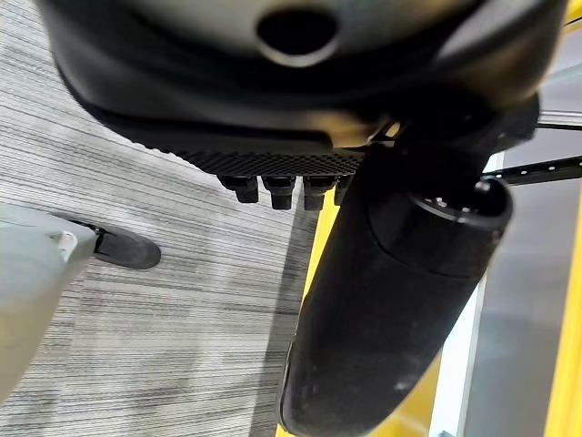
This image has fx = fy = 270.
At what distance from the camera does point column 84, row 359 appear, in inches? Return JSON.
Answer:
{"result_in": 18.5}
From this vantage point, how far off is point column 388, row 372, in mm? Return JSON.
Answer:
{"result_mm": 73}
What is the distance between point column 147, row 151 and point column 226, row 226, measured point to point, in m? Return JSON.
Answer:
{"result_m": 0.200}
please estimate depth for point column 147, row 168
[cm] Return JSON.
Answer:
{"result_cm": 50.3}
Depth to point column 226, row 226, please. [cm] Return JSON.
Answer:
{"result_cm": 58.3}
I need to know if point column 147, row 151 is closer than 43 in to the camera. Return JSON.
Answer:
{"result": true}
